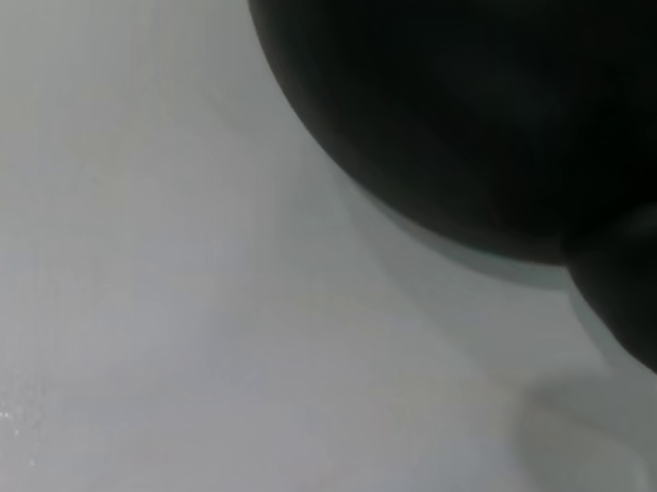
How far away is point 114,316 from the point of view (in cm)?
19.0

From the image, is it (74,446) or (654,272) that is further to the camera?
(74,446)

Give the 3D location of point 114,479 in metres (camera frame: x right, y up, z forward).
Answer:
(-0.043, -0.047, 0.184)

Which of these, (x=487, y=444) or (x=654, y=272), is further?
(x=487, y=444)

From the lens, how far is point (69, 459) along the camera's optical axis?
0.18 meters

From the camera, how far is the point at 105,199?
7.67 inches

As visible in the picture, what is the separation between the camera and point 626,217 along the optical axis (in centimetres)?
14.9

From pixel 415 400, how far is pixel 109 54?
10.1cm

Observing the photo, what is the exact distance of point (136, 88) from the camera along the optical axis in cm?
20.0

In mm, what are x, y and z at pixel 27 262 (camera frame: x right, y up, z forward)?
(-63, -3, 190)

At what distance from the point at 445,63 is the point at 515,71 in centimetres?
1.1

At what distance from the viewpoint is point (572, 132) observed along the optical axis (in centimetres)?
14.2

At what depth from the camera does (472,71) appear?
14.2cm

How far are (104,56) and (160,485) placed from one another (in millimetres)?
94

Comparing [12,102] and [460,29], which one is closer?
[460,29]

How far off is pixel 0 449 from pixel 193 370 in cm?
4.1

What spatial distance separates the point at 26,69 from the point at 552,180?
0.12 metres

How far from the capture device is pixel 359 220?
0.20 metres

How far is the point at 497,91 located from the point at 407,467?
0.283ft

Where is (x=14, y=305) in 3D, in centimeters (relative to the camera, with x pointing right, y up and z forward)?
(-6.6, -1.3, 18.8)

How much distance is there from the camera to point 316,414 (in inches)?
7.51
